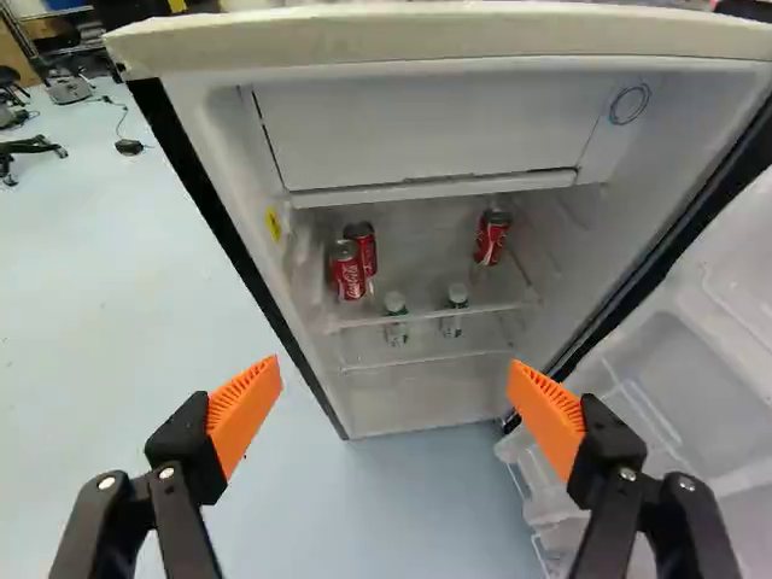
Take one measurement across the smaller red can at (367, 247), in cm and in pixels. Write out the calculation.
Real span ≈ 9.1 cm
Endpoints: (353, 223), (377, 264)
Span in the image = √((377 - 353)² + (264 - 223)²) = 48 px
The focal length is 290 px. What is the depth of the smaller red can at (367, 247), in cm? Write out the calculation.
Distance from the camera = focal length · real span / span in the image = 290 · 9.1 / 48 = 55.0 cm
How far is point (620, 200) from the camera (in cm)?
34.0
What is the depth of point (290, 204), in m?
0.336
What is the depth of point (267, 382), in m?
0.161
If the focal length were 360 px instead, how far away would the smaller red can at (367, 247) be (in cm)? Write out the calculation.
Distance from the camera = focal length · real span / span in the image = 360 · 9.1 / 48 = 68.2 cm
